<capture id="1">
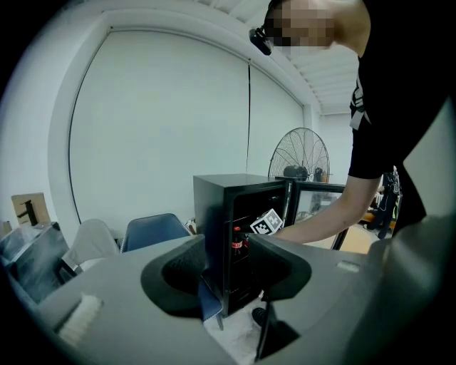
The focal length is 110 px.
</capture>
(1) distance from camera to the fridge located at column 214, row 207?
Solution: around 13.9 inches
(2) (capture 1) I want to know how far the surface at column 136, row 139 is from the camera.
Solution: around 24.5 inches
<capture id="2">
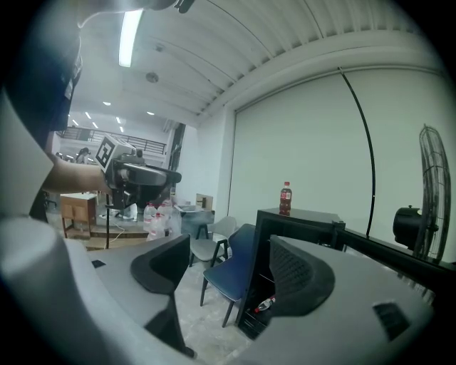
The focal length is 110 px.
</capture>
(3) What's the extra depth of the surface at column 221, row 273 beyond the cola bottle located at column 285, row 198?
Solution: around 7.8 inches
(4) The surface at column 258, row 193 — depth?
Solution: around 51.6 inches
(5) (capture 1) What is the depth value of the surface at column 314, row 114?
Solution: around 75.6 inches
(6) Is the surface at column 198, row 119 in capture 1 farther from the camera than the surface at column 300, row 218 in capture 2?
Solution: yes
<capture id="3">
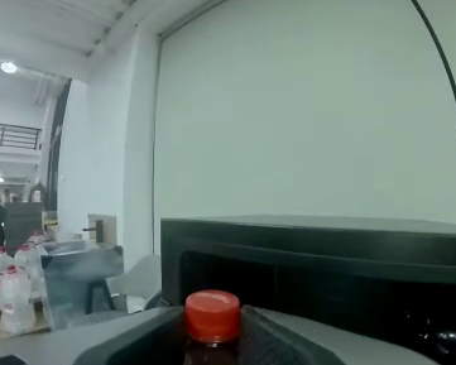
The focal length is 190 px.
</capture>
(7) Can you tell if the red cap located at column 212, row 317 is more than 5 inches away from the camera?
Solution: no
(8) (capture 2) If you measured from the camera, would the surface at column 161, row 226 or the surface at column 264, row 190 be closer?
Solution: the surface at column 264, row 190
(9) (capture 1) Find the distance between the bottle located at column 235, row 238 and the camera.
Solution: around 16.7 inches
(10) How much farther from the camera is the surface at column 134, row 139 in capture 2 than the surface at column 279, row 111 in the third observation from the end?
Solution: 138.3 inches
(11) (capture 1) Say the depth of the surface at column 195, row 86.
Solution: around 30.1 inches
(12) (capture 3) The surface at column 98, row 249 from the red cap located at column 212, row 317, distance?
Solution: around 47.7 inches
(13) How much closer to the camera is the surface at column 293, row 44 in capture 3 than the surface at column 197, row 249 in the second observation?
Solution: 7.7 inches
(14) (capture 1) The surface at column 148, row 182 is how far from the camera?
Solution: around 28.7 inches
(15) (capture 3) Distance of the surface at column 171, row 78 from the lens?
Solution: around 52.1 inches
